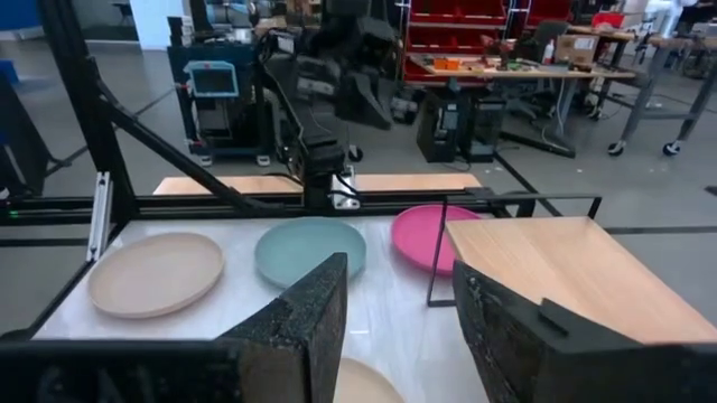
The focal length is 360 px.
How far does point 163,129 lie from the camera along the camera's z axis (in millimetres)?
3180

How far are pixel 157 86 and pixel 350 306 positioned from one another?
4.50 metres

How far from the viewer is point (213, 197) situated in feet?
2.34

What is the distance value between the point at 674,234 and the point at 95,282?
278.8cm

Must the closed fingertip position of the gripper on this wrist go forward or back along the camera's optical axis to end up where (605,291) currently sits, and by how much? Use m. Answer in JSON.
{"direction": "forward", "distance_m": 0.241}

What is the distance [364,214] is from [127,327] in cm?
42.0

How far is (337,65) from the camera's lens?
448 millimetres

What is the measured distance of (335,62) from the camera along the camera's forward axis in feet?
1.48

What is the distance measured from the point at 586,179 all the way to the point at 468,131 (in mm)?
951

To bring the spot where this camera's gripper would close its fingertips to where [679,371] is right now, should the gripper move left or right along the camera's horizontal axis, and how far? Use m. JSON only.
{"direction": "right", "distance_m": 0.022}

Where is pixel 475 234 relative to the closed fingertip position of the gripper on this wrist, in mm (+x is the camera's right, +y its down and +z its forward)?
(125, 18, 317)

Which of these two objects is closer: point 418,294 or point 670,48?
point 418,294

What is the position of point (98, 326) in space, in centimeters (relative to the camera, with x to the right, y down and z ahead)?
(-34.2, 16.0, 46.8)

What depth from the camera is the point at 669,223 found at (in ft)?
7.37

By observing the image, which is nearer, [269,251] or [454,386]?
[454,386]

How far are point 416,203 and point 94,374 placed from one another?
28.17 inches

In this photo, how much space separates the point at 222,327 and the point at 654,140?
429.1 centimetres

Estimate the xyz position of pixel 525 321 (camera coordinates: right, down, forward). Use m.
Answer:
(0.030, 0.021, 0.065)

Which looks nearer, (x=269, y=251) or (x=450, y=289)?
(x=450, y=289)

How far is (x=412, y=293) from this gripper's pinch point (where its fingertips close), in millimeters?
448

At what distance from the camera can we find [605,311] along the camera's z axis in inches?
12.92

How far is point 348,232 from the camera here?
2.093 feet

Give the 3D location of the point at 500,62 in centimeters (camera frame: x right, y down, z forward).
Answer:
(117.4, -118.9, 302.2)

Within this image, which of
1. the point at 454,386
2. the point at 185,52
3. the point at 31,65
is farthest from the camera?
the point at 31,65

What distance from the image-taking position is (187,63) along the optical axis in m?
2.33

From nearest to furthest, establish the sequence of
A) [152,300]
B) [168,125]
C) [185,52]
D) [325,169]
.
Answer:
[152,300] → [325,169] → [185,52] → [168,125]

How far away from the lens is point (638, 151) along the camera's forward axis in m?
3.20
